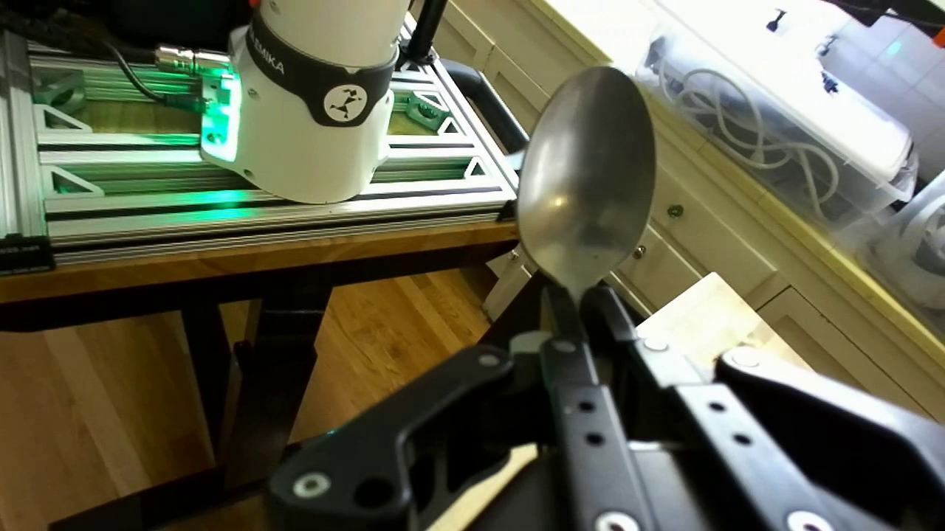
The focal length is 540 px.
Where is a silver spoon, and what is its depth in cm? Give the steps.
Location: (588, 170)
Edge pixels: (565, 287), (612, 68)
Size in the image = √((612 - 565)² + (287 - 68)²) = 224 px
True size ≈ 6.7 cm
Depth = focal length · true size / size in the image = 540 · 6.7 / 224 = 16.2 cm
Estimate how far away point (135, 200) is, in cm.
44.1
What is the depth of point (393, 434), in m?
0.096
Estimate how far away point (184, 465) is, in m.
1.186
